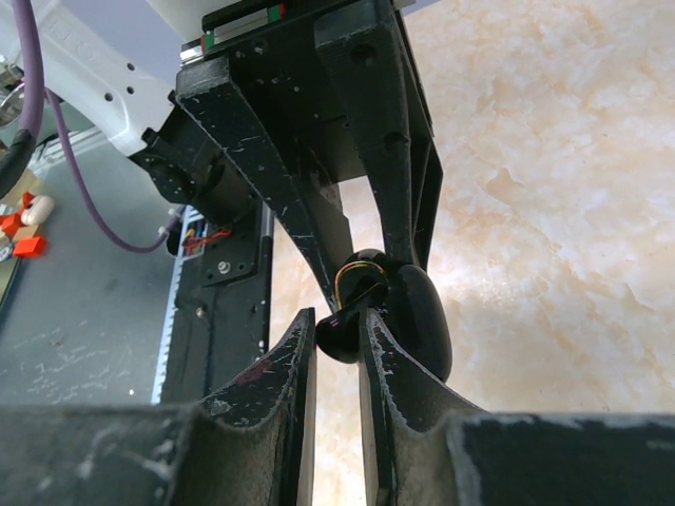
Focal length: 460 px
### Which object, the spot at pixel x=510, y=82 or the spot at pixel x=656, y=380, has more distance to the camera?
The spot at pixel x=510, y=82.

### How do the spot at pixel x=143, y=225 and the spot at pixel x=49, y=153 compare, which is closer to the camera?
The spot at pixel x=143, y=225.

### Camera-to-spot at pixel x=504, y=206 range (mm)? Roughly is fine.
About 400 millimeters.

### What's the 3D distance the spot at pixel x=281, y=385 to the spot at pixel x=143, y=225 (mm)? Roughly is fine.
About 590 millimeters.

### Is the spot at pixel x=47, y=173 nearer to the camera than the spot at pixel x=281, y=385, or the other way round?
The spot at pixel x=281, y=385.

